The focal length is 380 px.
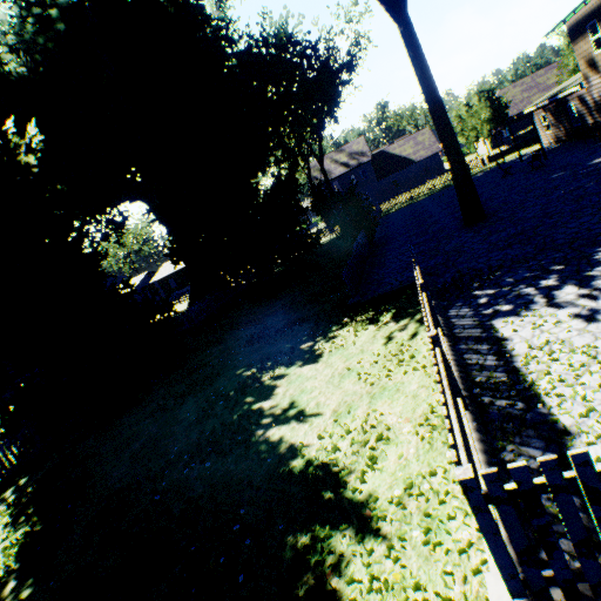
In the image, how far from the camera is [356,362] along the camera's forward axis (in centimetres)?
862

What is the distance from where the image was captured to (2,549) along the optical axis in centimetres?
822

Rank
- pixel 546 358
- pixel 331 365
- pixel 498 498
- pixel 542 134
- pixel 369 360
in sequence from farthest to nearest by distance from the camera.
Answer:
pixel 542 134
pixel 331 365
pixel 369 360
pixel 546 358
pixel 498 498

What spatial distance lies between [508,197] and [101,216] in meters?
30.4

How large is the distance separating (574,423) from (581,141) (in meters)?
27.2

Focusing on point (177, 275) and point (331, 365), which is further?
point (177, 275)

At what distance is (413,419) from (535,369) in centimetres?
192

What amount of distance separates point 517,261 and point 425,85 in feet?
30.6

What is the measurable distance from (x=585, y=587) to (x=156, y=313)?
52.1 ft

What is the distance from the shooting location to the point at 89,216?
3244cm

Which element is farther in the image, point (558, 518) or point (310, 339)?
point (310, 339)

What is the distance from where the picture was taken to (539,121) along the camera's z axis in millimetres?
29025

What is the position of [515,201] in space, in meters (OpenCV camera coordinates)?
(9.58, -4.44, 16.08)

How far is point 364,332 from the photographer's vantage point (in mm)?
10054

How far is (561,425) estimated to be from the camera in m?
4.37

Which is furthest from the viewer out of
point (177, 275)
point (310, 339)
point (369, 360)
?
point (177, 275)

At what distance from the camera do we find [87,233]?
1553cm

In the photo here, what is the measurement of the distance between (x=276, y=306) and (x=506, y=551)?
20435mm

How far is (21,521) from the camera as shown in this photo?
921cm

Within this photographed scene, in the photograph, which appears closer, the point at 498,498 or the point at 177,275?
the point at 498,498

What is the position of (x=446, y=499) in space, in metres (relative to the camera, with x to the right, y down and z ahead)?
(1.62, 2.19, 4.26)

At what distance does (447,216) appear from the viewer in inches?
800

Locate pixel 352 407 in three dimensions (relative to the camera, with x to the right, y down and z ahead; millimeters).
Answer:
(953, 1919, 6918)
